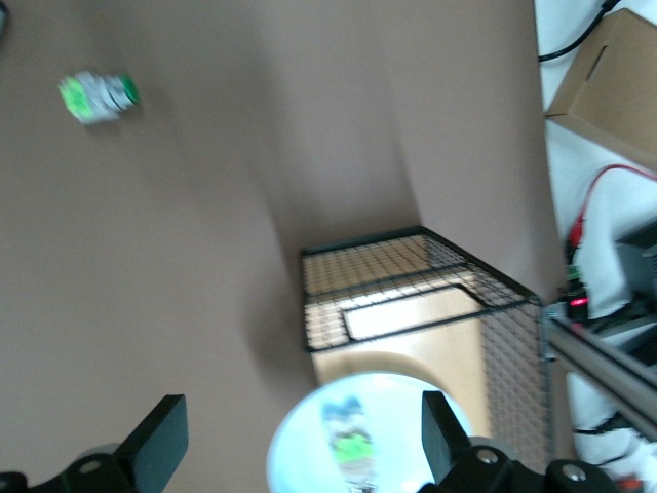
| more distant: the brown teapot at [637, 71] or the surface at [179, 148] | no brown teapot in view |
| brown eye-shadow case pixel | not in this picture |
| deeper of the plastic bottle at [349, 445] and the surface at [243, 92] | surface at [243, 92] |
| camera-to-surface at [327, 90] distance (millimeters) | 445 |
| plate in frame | yes |
